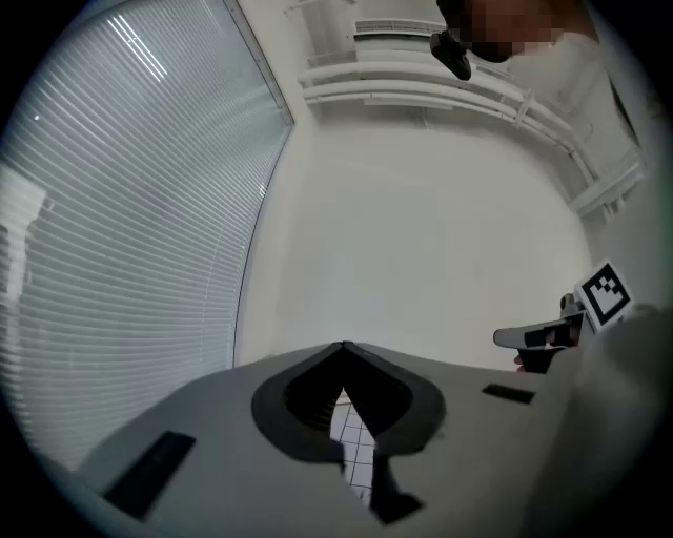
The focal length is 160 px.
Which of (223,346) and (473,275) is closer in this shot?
(223,346)

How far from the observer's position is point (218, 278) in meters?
0.565

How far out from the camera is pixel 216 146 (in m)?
0.453

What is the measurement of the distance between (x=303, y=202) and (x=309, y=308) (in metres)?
0.727

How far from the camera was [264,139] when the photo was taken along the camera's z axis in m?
0.716

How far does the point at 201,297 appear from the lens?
48.9cm

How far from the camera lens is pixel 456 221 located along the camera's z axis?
0.832m

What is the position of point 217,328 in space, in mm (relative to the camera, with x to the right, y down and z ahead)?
(-508, 257, 551)

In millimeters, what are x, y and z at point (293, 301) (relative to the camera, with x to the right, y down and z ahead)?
(-256, 196, 897)

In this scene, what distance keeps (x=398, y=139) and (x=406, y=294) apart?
1280 millimetres

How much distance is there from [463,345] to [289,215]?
1.314 metres

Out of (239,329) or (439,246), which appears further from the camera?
(439,246)

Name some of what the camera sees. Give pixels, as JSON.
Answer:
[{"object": "cloth", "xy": [351, 447]}]

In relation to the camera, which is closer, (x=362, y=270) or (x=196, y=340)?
(x=196, y=340)

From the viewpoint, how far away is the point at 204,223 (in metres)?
0.485

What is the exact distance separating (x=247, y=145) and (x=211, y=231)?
483 mm

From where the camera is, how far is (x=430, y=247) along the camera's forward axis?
828 millimetres

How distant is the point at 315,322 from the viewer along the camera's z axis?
0.845 meters
